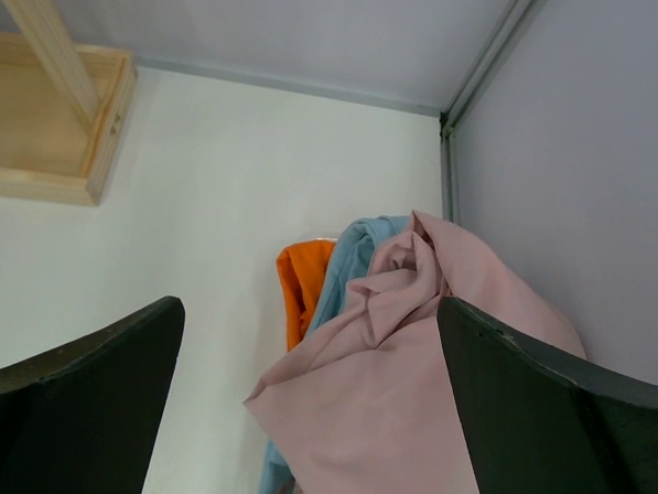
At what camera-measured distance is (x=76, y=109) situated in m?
0.540

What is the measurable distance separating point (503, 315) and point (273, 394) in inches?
6.94

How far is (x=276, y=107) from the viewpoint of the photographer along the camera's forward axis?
0.693 m

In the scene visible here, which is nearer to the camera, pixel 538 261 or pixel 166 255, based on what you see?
pixel 538 261

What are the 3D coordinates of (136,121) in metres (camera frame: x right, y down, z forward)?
(-0.290, -0.188, 0.640)

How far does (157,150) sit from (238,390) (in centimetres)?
36.3

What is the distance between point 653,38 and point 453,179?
14.15 inches

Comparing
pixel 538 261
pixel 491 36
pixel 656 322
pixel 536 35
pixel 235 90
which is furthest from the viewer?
pixel 235 90

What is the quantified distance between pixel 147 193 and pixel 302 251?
296 mm

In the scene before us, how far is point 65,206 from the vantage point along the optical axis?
0.568 m

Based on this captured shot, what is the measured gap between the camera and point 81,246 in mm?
550

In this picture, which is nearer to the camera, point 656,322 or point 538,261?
point 656,322

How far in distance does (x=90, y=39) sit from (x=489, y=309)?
72.1cm

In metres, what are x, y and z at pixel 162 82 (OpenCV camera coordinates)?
(-0.265, -0.262, 0.677)

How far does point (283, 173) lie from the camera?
646 millimetres

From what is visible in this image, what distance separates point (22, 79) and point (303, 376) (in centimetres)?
65.3

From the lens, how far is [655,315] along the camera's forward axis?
34.0cm

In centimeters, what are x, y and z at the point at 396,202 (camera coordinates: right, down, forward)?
(10.2, -6.8, 65.9)

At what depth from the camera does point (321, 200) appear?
2.093 ft

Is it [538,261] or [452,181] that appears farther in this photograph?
[452,181]

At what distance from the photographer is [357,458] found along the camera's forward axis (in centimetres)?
27.9

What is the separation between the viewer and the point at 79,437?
0.272 feet

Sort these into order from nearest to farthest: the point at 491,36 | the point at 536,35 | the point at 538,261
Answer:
1. the point at 538,261
2. the point at 536,35
3. the point at 491,36
